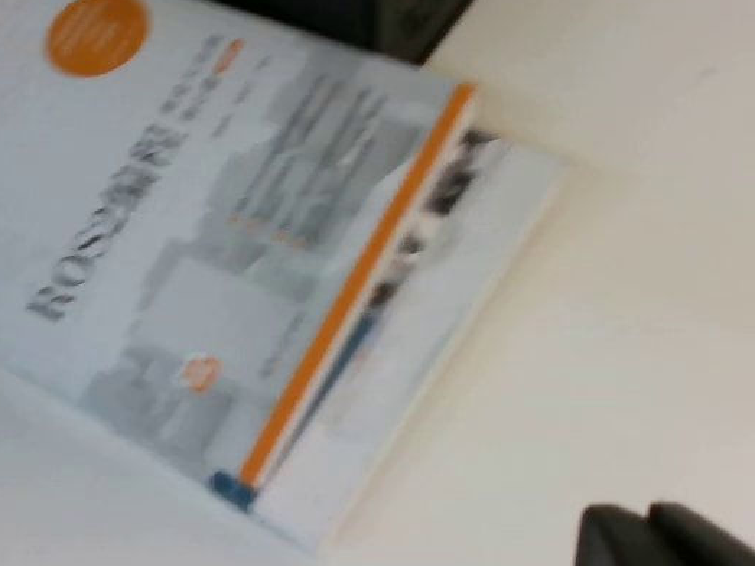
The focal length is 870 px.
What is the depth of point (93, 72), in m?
0.412
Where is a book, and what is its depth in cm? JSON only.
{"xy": [156, 198], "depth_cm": 38.1}
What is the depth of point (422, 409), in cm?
37.2
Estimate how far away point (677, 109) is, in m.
0.409
